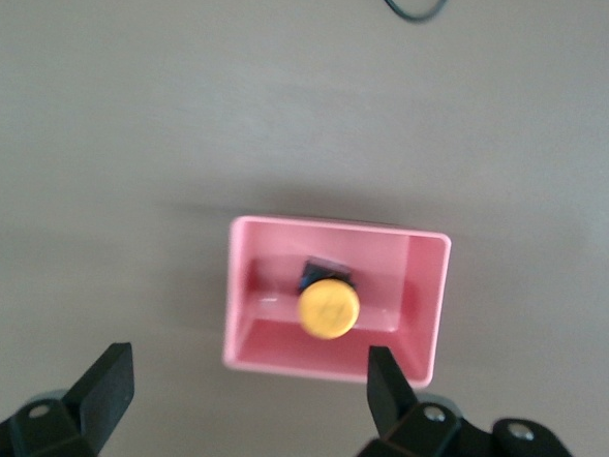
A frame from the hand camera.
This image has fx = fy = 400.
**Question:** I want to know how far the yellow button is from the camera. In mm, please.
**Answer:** The distance from the camera to the yellow button is 260 millimetres.

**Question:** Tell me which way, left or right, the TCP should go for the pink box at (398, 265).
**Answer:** From the hand's current position, the pink box is to the right.

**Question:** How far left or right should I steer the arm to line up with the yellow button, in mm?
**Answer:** Measured left/right from the fingertips, the yellow button sits 44 millimetres right.

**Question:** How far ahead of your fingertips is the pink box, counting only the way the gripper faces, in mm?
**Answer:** Along the gripper's pointing direction, the pink box lies ahead of the fingertips by 172 millimetres.

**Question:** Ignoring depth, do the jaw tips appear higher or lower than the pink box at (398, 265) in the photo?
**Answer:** The jaw tips are lower in the photo.

